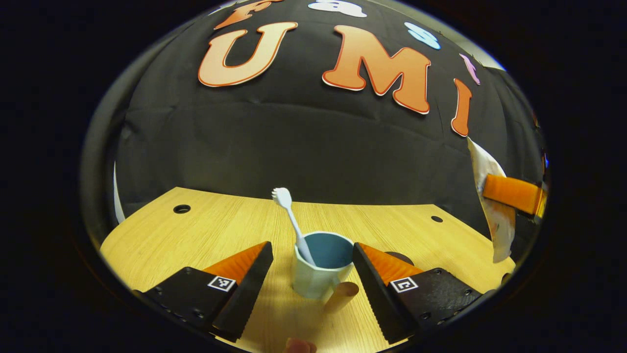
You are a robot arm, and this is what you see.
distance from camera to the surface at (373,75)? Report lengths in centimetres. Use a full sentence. The surface at (373,75) sits 34.6 centimeters from the camera.
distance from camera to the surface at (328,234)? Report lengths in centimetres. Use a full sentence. The surface at (328,234) sits 21.2 centimeters from the camera.
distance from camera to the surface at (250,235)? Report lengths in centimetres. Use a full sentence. The surface at (250,235) sits 32.4 centimeters from the camera.
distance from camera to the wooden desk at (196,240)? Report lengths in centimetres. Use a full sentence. The wooden desk at (196,240) sits 25.3 centimeters from the camera.
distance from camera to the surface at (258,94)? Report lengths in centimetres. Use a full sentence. The surface at (258,94) sits 35.7 centimeters from the camera.
